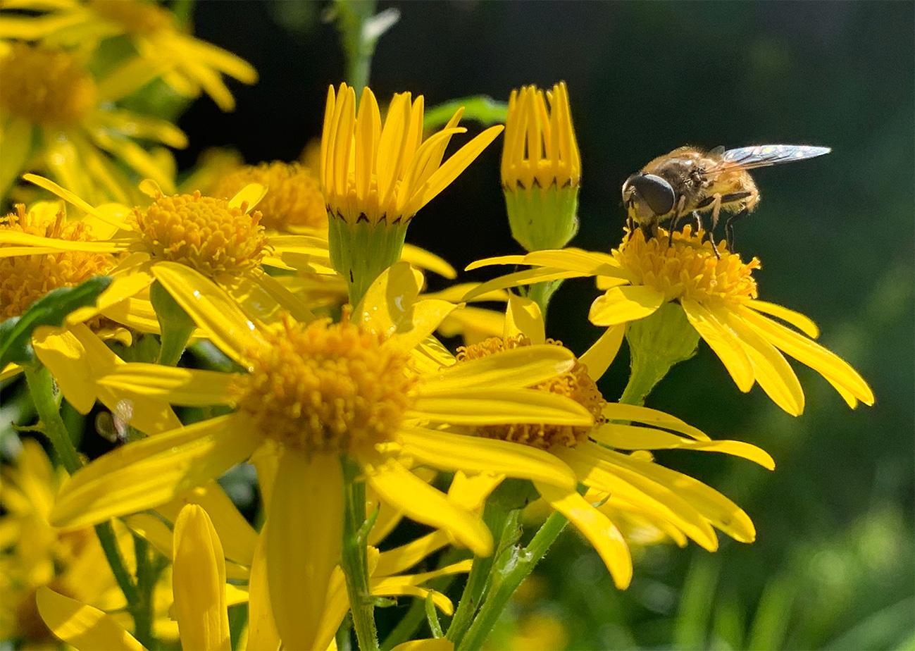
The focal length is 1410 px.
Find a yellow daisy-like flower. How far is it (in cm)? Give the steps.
Pixel: (701, 306)
Edge pixels: (477, 262), (872, 394)
Span in the image = sqrt((872 - 477)^2 + (394 - 262)^2) = 416 px
Actual span ≈ 2.3 cm
Depth = focal length * actual span / span in the image = 1410 * 2.3 / 416 = 7.8 cm
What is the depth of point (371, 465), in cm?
6.4
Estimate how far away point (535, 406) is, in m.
0.063
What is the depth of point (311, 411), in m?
0.064
